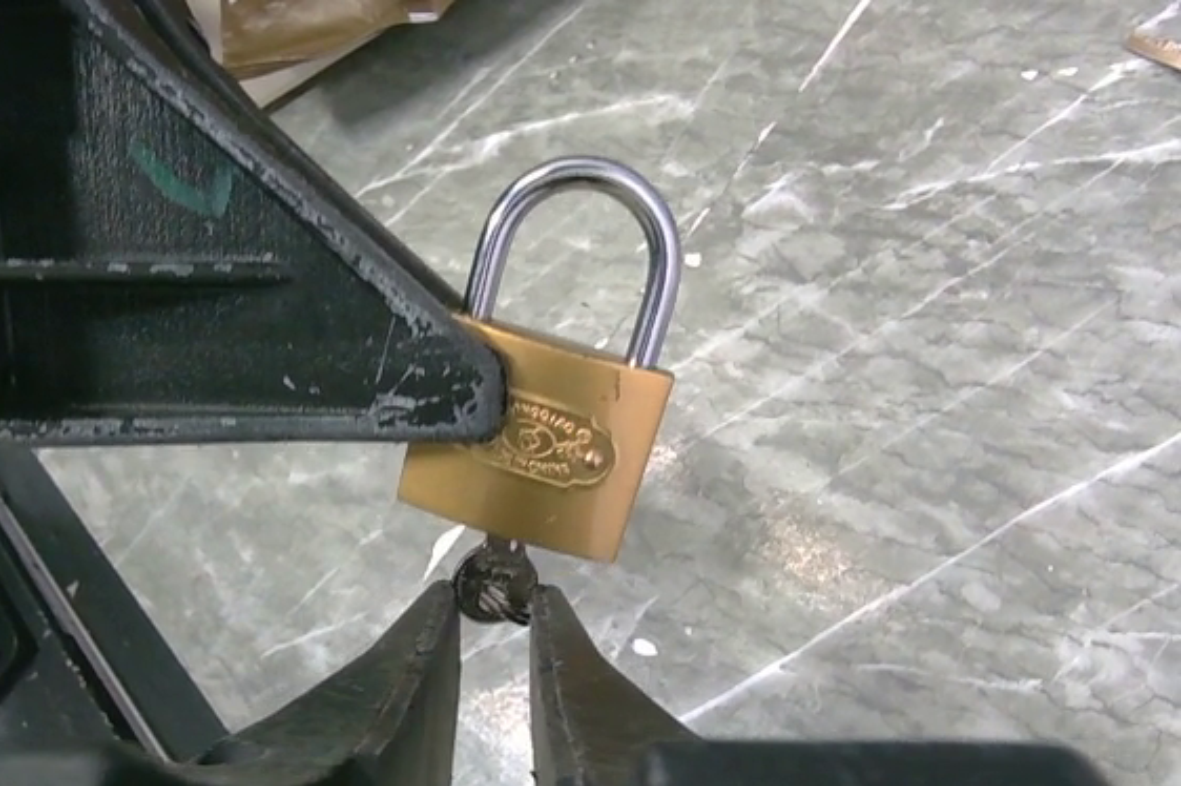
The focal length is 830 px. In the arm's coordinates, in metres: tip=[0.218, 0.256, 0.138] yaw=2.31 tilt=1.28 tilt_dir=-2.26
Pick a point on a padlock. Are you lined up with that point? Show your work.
Padlock: pixel (553, 484)
Going straight down, the gripper lands at: (494, 602)
Offset right in the picture ≈ 0.022 m
Offset up in the picture ≈ 0.010 m
Picture right, in the arm's axes = (cos(yaw), sin(yaw)) = (cos(2.31), sin(2.31)) = (-0.674, 0.739)
Picture up, in the arm's axes = (-sin(yaw), cos(yaw)) = (-0.739, -0.674)
Move = offset right · picture right + offset up · picture up = 0.022 · (-0.674, 0.739) + 0.010 · (-0.739, -0.674) = (-0.022, 0.010) m
New position = tip + move = (0.218, 0.256) + (-0.022, 0.010) = (0.196, 0.266) m
Length of the move = √((-0.022)² + 0.010²) = 0.024 m
Lined up (within 0.02 m)? 0.024 ≥ 0.02, so no
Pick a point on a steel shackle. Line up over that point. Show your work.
Steel shackle: pixel (608, 177)
Going straight down, the gripper lands at: (494, 602)
Offset right in the picture ≈ 0.039 m
Offset up in the picture ≈ 0.050 m
Picture right, in the arm's axes = (cos(yaw), sin(yaw)) = (cos(2.31), sin(2.31)) = (-0.674, 0.739)
Picture up, in the arm's axes = (-sin(yaw), cos(yaw)) = (-0.739, -0.674)
Move = offset right · picture right + offset up · picture up = 0.039 · (-0.674, 0.739) + 0.050 · (-0.739, -0.674) = (-0.063, -0.005) m
New position = tip + move = (0.218, 0.256) + (-0.063, -0.005) = (0.155, 0.251) m
Length of the move = √((-0.063)² + (-0.005)²) = 0.063 m
Lined up to begin with (within 0.02 m)? 0.063 ≥ 0.02, so no
